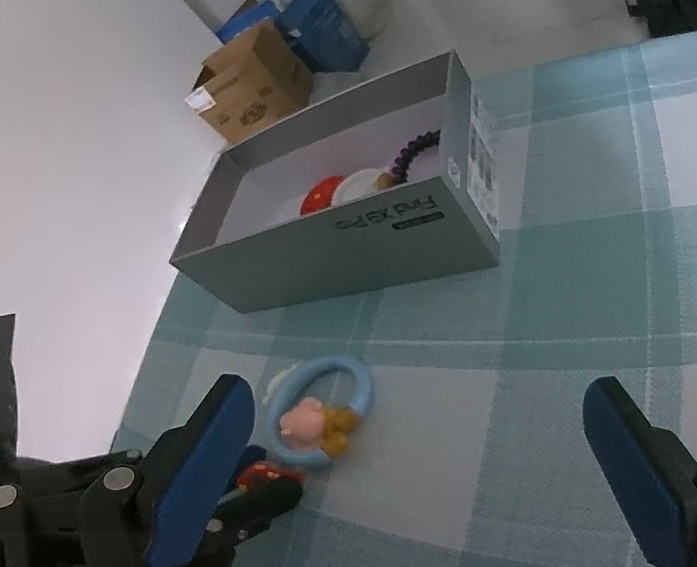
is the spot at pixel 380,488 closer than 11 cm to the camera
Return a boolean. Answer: False
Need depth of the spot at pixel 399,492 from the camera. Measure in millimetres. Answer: 177 mm
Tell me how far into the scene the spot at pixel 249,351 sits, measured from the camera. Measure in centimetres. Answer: 28.1 cm
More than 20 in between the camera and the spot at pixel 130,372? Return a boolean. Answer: True
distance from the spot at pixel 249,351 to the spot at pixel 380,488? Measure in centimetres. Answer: 13.1 cm
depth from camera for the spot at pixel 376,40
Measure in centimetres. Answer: 143.1 cm
